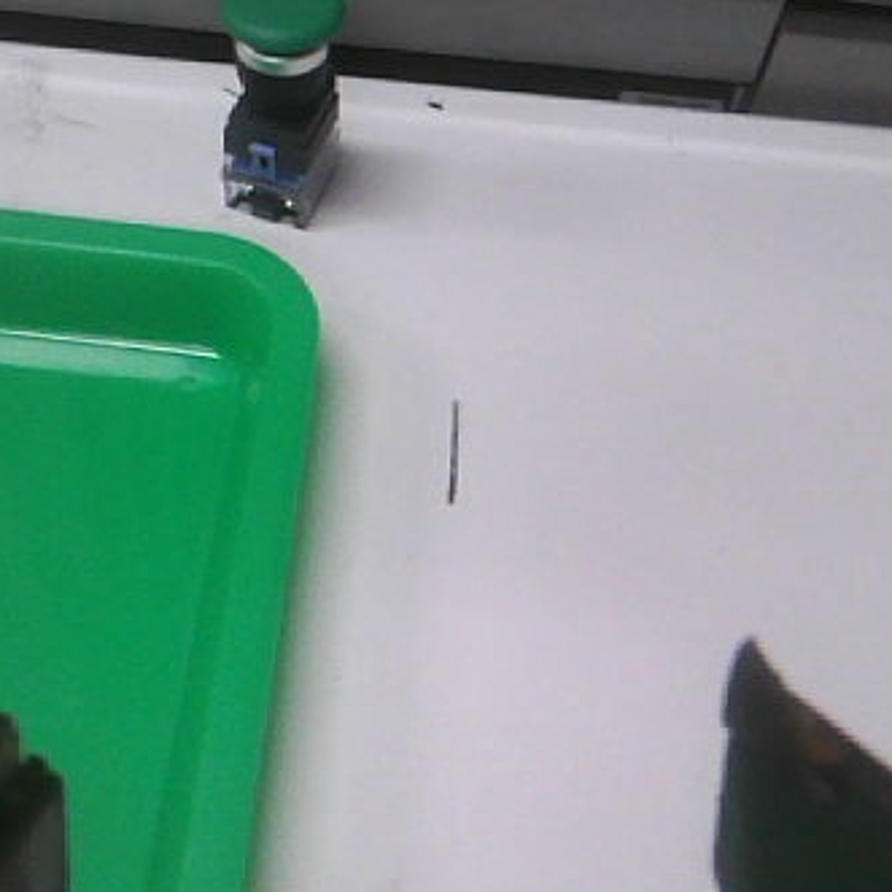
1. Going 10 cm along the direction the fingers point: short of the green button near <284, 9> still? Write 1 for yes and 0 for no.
1
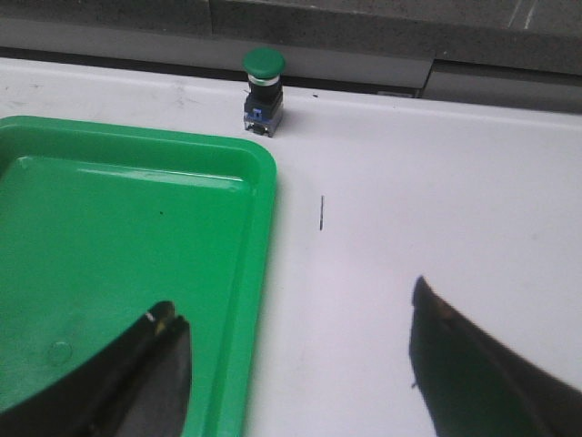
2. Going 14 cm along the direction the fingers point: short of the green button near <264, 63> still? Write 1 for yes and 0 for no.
1
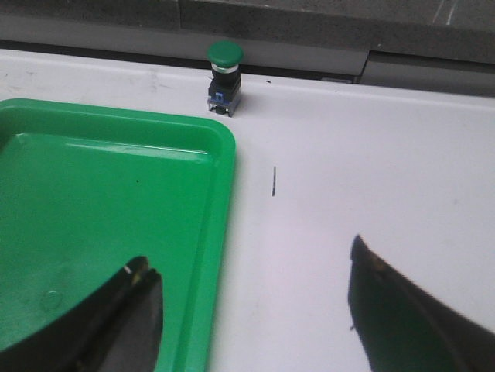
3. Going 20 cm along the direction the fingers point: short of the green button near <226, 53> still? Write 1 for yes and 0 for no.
1
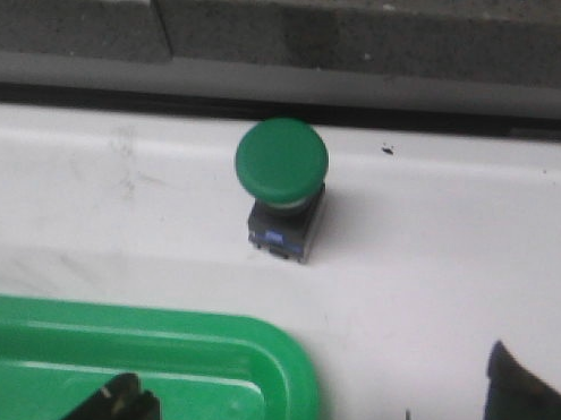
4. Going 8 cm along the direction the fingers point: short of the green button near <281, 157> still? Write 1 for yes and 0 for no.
1
